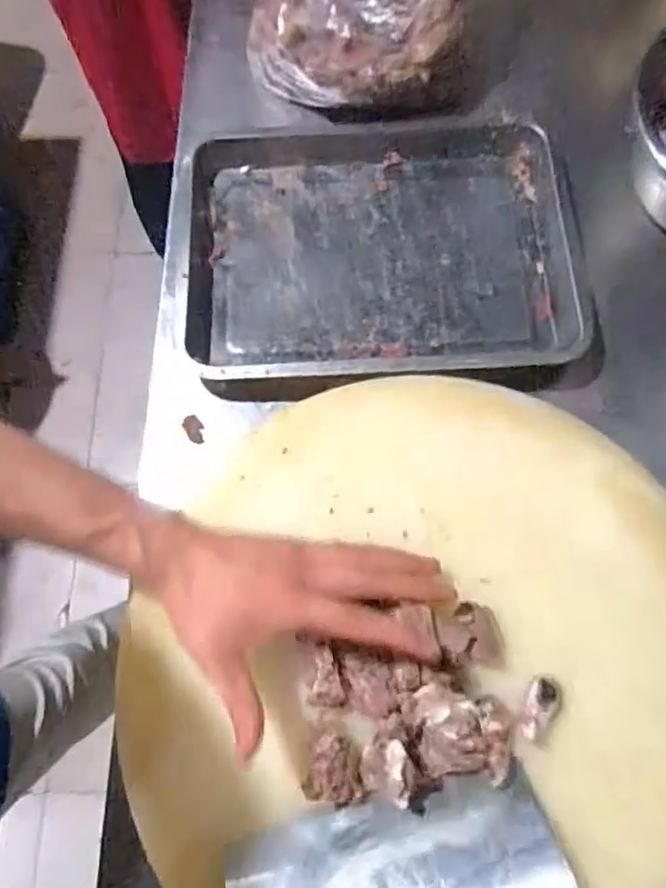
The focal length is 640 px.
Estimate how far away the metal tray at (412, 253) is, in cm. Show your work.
Opposite edges: (187, 274), (583, 253)
Real span ≈ 40.2 cm
Apparent span = √((583 − 187)² + (274 − 253)²) = 397 px
Distance from the camera = focal length × real span / apparent span = 640 × 40.2 / 397 = 64.8 cm
